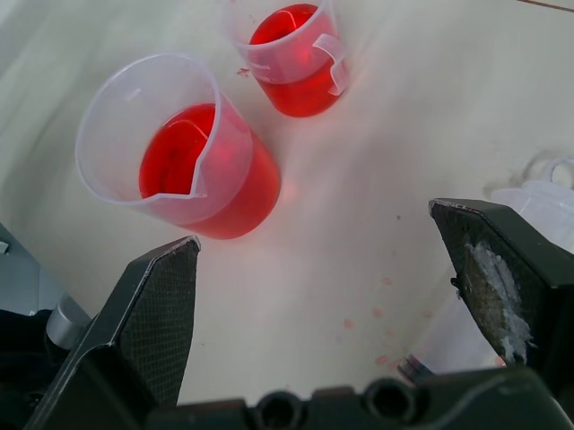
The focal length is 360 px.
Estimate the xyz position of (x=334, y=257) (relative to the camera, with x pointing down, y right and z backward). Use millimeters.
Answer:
(28, 34, -232)

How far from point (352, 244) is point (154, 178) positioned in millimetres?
136

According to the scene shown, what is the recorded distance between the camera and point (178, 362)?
0.08 meters

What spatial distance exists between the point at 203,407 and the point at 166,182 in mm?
206

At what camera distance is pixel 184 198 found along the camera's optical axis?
183 mm

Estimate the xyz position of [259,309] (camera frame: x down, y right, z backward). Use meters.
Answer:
(0.063, -0.015, -0.233)

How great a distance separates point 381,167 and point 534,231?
176 millimetres

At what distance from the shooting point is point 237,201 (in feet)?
0.70

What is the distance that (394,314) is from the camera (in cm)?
21.0

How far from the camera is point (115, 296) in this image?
0.07 metres

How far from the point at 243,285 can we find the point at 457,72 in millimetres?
209

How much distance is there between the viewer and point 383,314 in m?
0.21

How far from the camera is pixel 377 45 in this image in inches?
10.58

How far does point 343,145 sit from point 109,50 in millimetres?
276

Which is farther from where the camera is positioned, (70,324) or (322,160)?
(70,324)

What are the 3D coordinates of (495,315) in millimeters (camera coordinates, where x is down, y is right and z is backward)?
(21, 44, -73)

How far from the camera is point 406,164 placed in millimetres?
236

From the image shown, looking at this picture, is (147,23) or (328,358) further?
(147,23)

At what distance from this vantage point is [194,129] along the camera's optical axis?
23.6 cm

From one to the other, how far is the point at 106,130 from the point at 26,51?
304 millimetres
